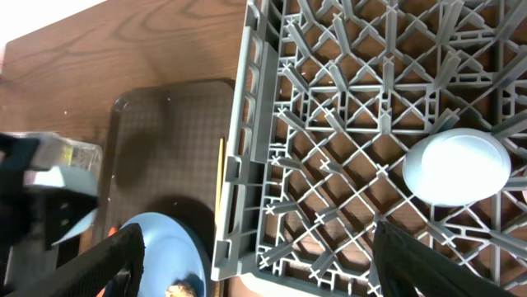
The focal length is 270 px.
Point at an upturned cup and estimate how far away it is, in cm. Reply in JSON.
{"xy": [457, 168], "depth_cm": 20.6}
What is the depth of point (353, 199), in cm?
33.3
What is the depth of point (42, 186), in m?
0.299
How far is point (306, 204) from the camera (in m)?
0.357
